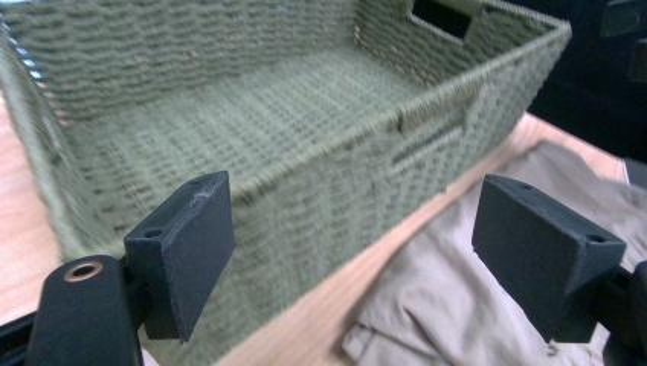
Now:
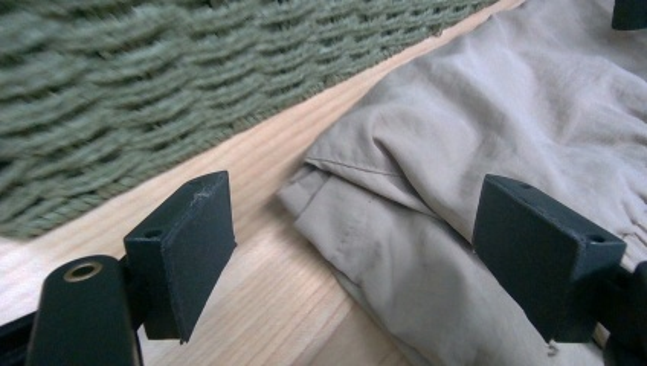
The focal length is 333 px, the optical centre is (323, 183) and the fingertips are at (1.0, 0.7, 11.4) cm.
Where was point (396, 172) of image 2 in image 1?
[420, 332]
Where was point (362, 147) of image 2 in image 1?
[396, 315]
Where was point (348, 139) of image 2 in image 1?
[387, 308]
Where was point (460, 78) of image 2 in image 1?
[459, 252]
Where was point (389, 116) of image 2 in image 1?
[413, 293]
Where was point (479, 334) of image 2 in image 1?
out of view
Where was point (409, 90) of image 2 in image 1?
[425, 263]
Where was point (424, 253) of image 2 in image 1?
out of view
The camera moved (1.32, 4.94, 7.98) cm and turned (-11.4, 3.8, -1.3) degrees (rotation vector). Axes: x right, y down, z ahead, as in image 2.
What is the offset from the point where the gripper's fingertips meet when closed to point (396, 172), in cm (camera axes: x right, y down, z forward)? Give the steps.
Match in image 1: (420, 332)
Lens distortion: small
Without the rotation = (420, 332) rotated by (11.4, -3.8, 1.3) degrees = (389, 258)
Parallax in y = 258 - 172 = 86 px
Pixels from centre = 258 - 183 = 75 px
Depth = (focal length × move down - pixels from centre × move ahead) / parallax = (333 × 4.94 - 75 × 7.98) / 86 = (1645.02 - 598.5) / 86 = 1046.52 / 86 = 12.2 cm
Right of the camera = (x - centre x) × depth / focal length = (396 - 323) × 12.2 / 333 = 2.7 cm
Down from the camera = (y - centre y) × depth / focal length = (172 - 183) × 12.2 / 333 = -0.4 cm
Offset = (right, down, depth) - fingertips = (2.7, -0.4, 12.2) - (1.0, 0.7, 11.4) = (1.7, -1.1, 0.8) cm
Between the fingers? maybe
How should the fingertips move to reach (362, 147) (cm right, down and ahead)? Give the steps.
Match in image 1: (396, 315)
Lens distortion: small
Without the rotation = (396, 315) rotated by (11.4, -3.8, 1.3) degrees = (368, 243)
Parallax in y = 243 - 147 = 96 px
Pixels from centre = 243 - 183 = 60 px
Depth = (focal length × move down - pixels from centre × move ahead) / parallax = (333 × 4.94 - 60 × 7.98) / 96 = (1645.02 - 478.8) / 96 = 1166.22 / 96 = 12.1 cm
Right of the camera = (x - centre x) × depth / focal length = (362 - 323) × 12.1 / 333 = 1.4 cm
Down from the camera = (y - centre y) × depth / focal length = (147 - 183) × 12.1 / 333 = -1.3 cm
Offset = (right, down, depth) - fingertips = (1.4, -1.3, 12.1) - (1.0, 0.7, 11.4) = (0.4, -2.0, 0.7) cm
Between the fingers? maybe
